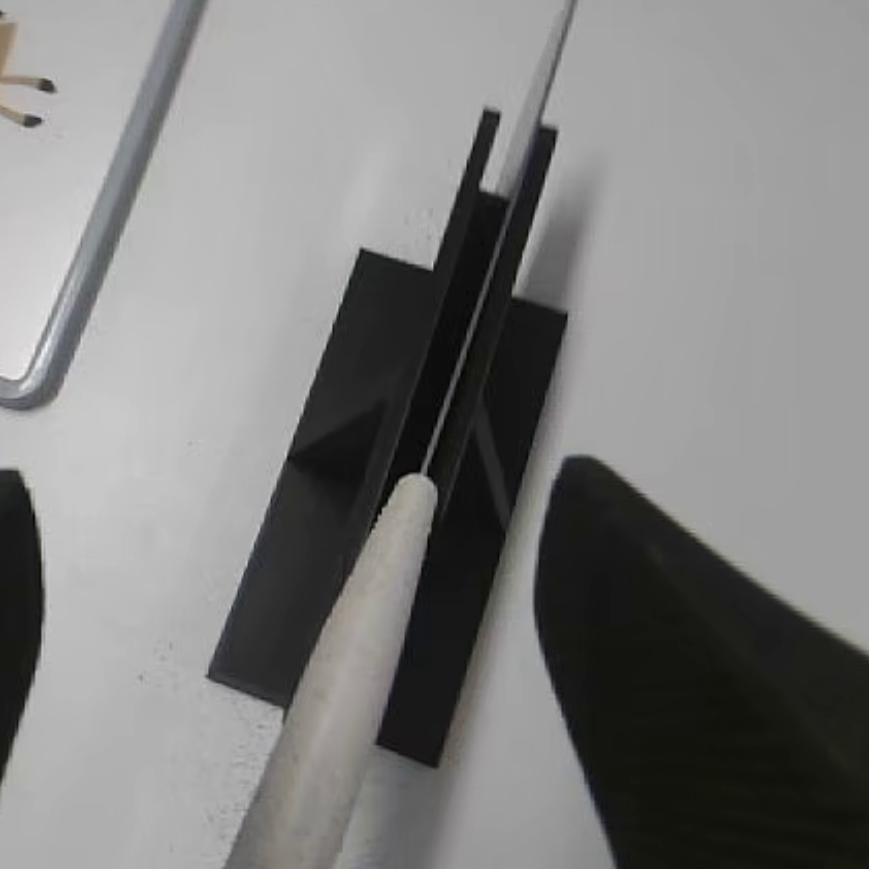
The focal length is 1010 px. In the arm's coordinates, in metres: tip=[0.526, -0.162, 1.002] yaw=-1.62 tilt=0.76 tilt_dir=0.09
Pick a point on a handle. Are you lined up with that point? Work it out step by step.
Handle: pixel (292, 828)
Where the gripper would land if lowered straight down: (344, 599)
Error right in the picture ≈ -0.010 m
Error up in the picture ≈ -0.041 m
Picture right, in the arm's axes = (cos(yaw), sin(yaw)) = (cos(-1.62), sin(-1.62)) = (-0.049, -0.999)
Picture up, in the arm's axes = (-sin(yaw), cos(yaw)) = (0.999, -0.049)
Move = error right · picture right + error up · picture up = -0.010 · (-0.049, -0.999) + (-0.041) · (0.999, -0.049) = (-0.040, 0.012) m
New position = tip + move = (0.526, -0.162) + (-0.040, 0.012) = (0.486, -0.150) m
Length of the move = √((-0.040)² + 0.012²) = 0.042 m
Lined up (within 0.02 m)? 0.042 ≥ 0.02, so no
